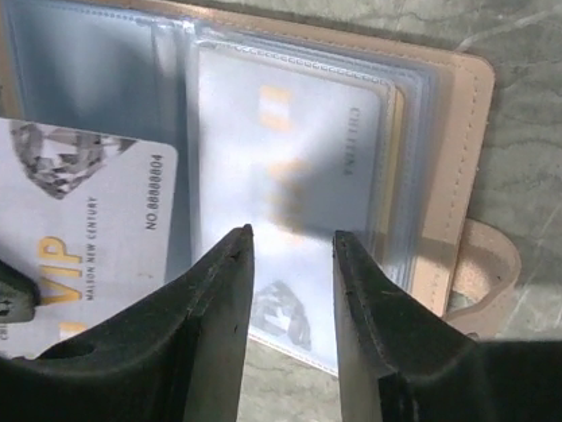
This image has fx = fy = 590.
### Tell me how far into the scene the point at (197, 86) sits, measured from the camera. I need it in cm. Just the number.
15.6

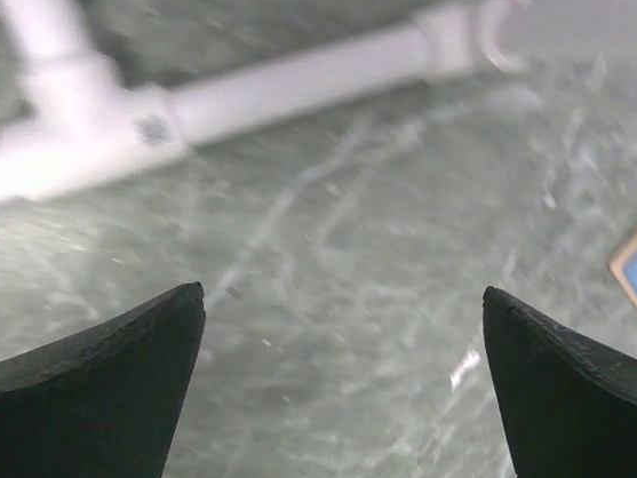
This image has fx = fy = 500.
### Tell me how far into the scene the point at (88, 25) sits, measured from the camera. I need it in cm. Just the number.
21.8

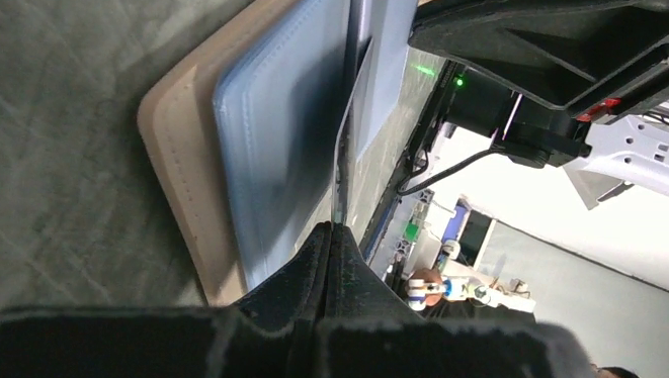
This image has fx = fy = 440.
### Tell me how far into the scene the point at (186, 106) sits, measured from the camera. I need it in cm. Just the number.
8.2

